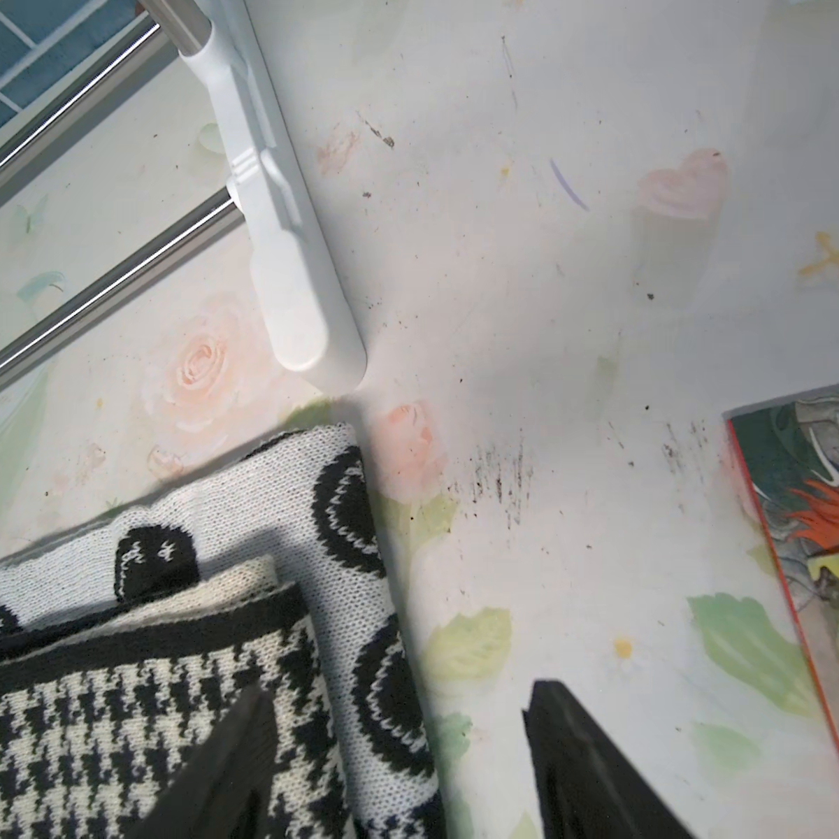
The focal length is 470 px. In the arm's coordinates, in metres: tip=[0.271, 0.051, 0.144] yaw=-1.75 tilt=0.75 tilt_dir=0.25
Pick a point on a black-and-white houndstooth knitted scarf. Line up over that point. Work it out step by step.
Black-and-white houndstooth knitted scarf: at (62, 727)
Where the gripper would land: (496, 610)
Error right in the picture ≈ -0.211 m
Error up in the picture ≈ -0.060 m
Picture right, in the arm's axes = (cos(yaw), sin(yaw)) = (cos(-1.75), sin(-1.75)) = (-0.178, -0.984)
Picture up, in the arm's axes = (-sin(yaw), cos(yaw)) = (0.984, -0.178)
Move = error right · picture right + error up · picture up = -0.211 · (-0.178, -0.984) + (-0.060) · (0.984, -0.178) = (-0.021, 0.218) m
Target = tip + move = (0.271, 0.051) + (-0.021, 0.218) = (0.250, 0.269) m
Distance to move = √((-0.021)² + 0.218²) = 0.219 m
Lined up already (within 0.02 m)? 0.219 ≥ 0.02, so no
